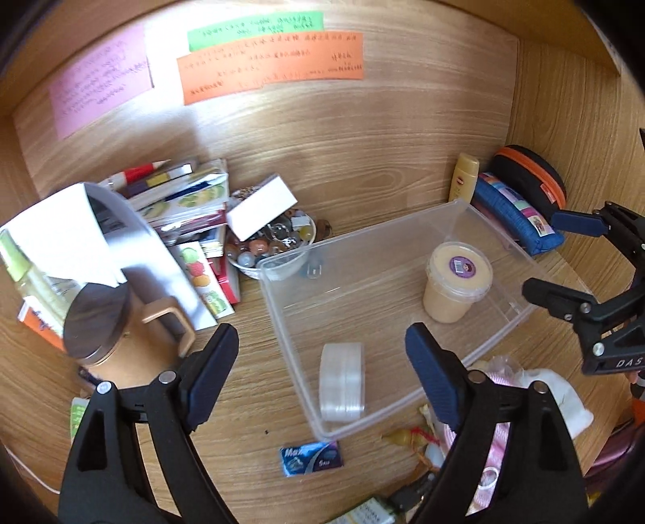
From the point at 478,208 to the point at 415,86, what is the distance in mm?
227

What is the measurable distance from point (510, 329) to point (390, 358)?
4.59 inches

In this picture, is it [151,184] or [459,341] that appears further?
[459,341]

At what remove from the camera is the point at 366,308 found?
0.262 metres

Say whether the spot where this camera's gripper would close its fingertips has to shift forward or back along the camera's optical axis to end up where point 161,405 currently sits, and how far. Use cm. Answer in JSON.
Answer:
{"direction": "back", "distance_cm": 7.7}

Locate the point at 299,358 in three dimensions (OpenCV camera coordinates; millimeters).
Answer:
(-23, 95, 226)

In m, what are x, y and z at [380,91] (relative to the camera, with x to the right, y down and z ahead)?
(0.072, -0.211, 0.251)

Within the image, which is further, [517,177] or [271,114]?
[517,177]

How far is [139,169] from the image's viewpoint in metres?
0.193

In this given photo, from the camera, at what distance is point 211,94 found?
0.654 feet

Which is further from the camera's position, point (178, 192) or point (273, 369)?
point (273, 369)

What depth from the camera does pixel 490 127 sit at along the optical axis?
1.041 ft

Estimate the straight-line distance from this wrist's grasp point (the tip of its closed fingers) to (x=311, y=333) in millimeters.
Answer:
123

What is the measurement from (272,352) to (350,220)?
0.735 ft

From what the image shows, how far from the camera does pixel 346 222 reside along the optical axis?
1.208ft

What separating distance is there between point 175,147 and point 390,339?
31.4 centimetres

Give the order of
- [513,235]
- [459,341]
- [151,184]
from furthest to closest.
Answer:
[513,235] > [459,341] > [151,184]

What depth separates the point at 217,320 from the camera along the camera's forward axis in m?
0.260

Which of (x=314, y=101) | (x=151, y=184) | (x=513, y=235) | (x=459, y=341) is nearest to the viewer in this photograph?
(x=151, y=184)

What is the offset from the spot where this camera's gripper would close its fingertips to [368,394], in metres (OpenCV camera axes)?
(0.041, 0.085, 0.066)

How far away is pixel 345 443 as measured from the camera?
0.165m

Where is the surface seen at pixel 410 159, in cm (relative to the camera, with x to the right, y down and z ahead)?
(13.0, -15.1, 33.0)

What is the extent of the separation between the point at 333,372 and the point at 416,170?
320 millimetres

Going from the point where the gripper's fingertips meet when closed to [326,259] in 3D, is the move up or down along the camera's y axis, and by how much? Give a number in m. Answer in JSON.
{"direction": "up", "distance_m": 0.036}

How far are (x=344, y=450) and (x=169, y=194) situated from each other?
27.1 cm

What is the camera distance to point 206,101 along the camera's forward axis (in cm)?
20.3

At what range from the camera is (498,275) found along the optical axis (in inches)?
9.55
